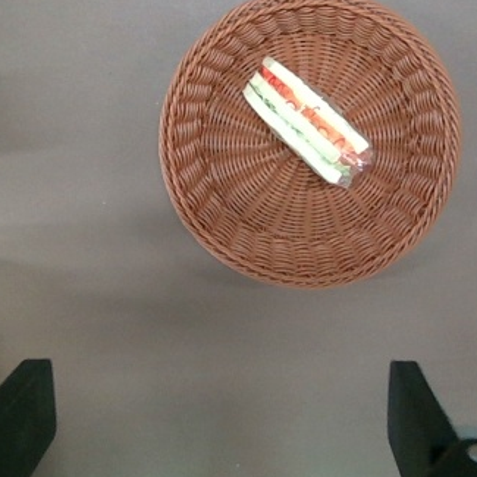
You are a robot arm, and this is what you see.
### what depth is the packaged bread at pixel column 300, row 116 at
Around 51.4 centimeters.

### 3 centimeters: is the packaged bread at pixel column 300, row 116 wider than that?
yes

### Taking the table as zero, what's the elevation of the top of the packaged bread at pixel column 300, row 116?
It reaches 12.8 centimeters.

